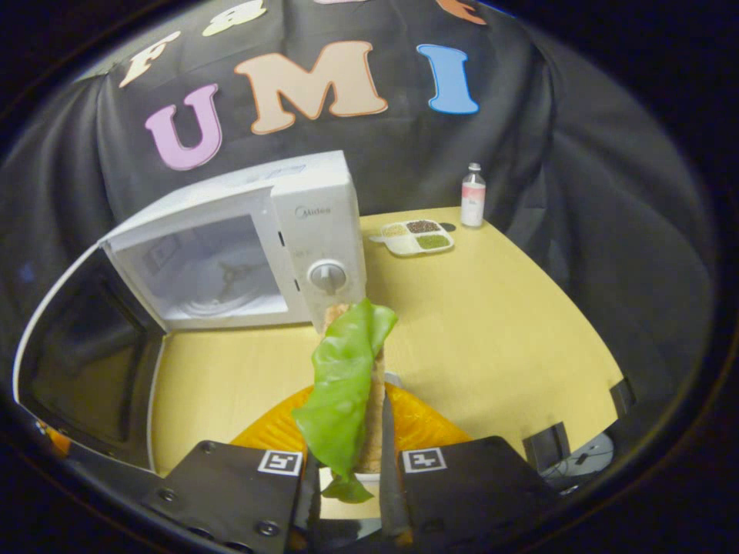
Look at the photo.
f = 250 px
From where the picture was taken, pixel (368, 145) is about 58 cm away.
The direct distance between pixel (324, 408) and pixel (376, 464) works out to 3 cm.
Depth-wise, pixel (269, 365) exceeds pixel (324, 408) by 24 cm.
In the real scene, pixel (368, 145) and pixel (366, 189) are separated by 15 cm, point to point.
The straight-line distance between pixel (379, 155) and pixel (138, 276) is 65 cm.
